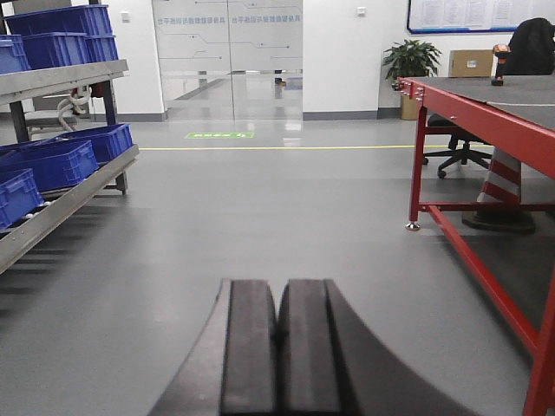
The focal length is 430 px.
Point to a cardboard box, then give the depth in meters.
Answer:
(470,63), 2.454 meters

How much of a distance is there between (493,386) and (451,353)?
165mm

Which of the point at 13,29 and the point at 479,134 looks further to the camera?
the point at 13,29

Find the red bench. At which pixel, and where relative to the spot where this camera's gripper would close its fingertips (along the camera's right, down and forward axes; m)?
(486, 120), offset (0.684, -0.270, 1.293)

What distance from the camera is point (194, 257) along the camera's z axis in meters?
2.119

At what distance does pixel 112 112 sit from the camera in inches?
109.48

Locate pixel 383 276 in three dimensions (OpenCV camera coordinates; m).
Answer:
(0.472, 0.370, 1.904)

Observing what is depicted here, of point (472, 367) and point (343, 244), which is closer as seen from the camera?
point (472, 367)

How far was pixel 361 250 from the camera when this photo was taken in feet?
6.976

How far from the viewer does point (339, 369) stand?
82 mm

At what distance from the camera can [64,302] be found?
1810mm

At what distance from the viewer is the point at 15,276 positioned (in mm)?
2019

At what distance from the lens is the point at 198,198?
288.9cm

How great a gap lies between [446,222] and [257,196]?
125.5 cm

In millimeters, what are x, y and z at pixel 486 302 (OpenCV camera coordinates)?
(824, 432, 1701)

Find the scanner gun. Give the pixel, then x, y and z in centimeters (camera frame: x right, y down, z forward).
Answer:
(499,65), at (106.1, -61.4, 205.6)

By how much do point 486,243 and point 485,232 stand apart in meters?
0.123

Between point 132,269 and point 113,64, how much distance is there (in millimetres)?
1222

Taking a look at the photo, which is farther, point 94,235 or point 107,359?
point 94,235

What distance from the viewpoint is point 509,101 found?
153.3cm
